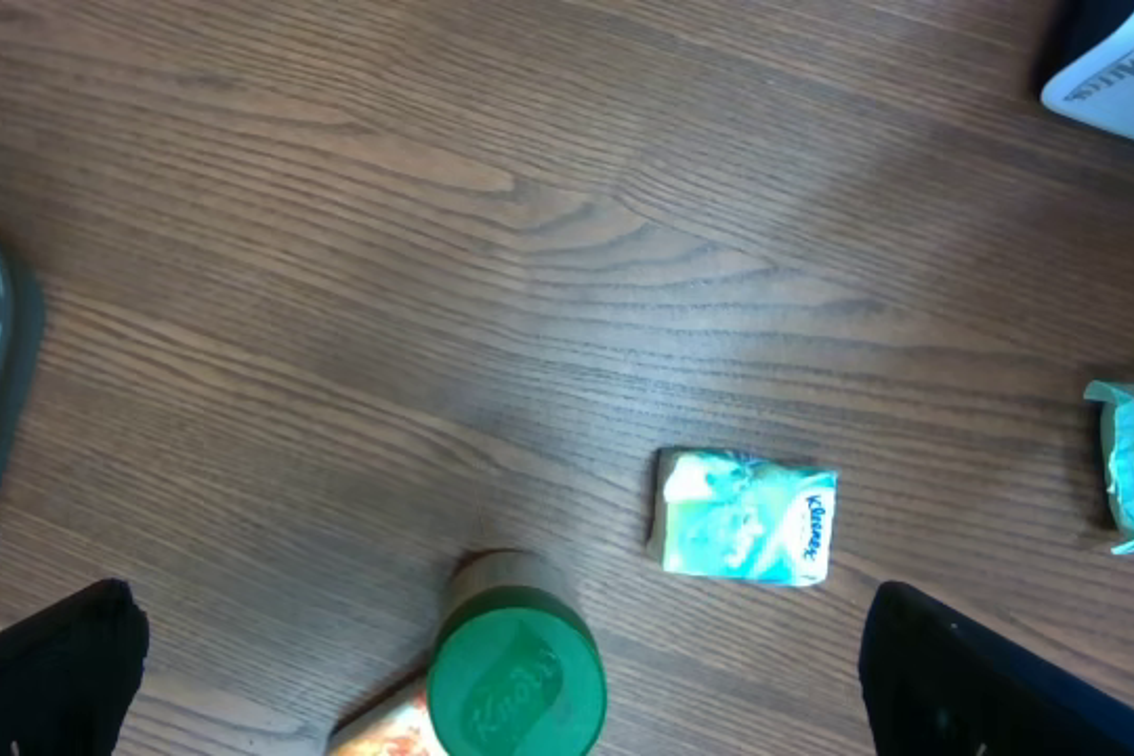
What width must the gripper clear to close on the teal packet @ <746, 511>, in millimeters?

About 53 mm

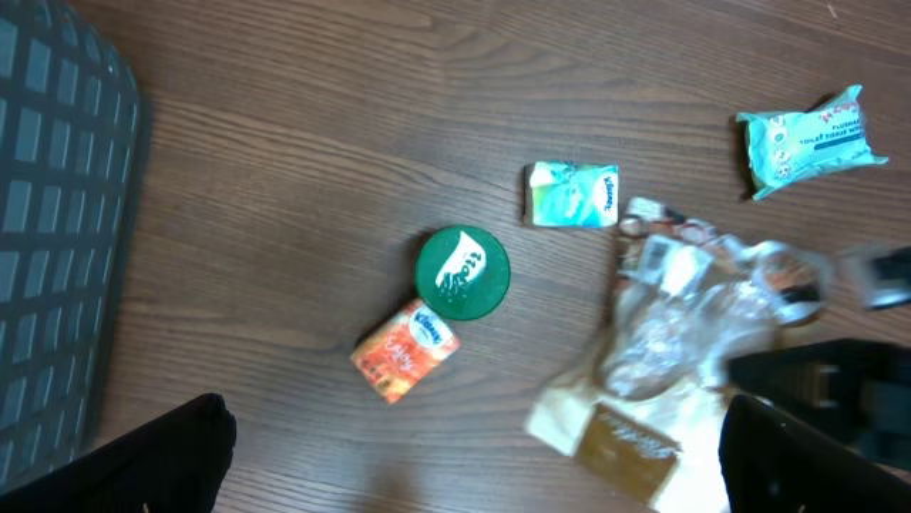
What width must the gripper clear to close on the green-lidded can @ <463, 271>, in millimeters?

About 63 mm

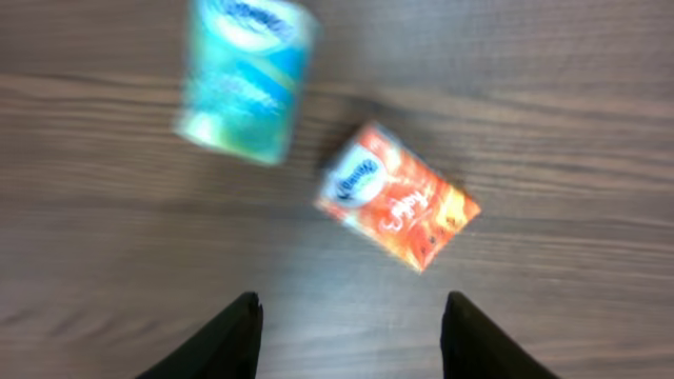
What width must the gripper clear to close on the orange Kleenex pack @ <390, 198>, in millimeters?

About 47 mm

